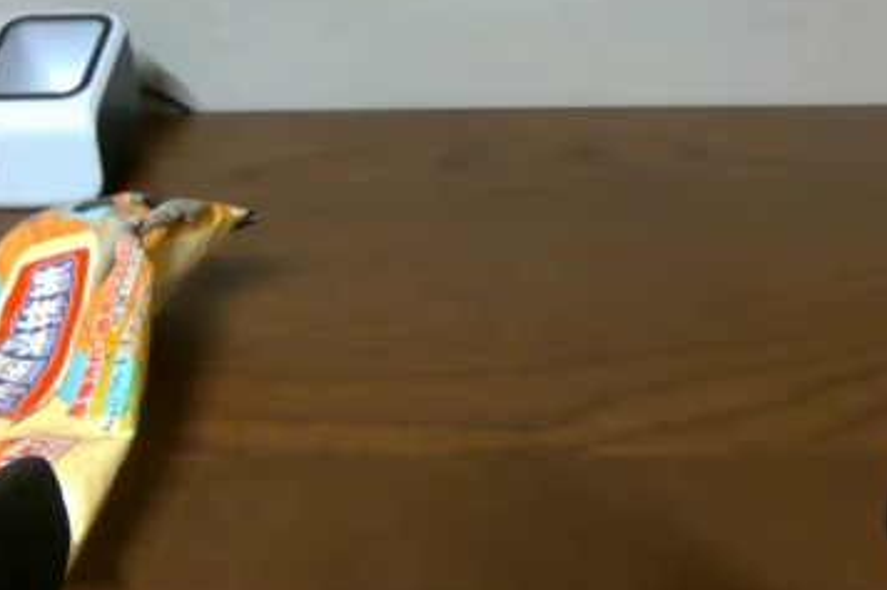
What is the remaining forward travel for the fingers to reach the snack bag at (16, 379)?
1) 10.9 inches 2) 25.3 inches 3) 16.6 inches 4) 7.2 inches
Answer: 4)
Exercise: find the lateral displacement from the fingertips to the snack bag at (16, 379).
1) 6.7 inches left 2) 6.7 inches right
Answer: 1)
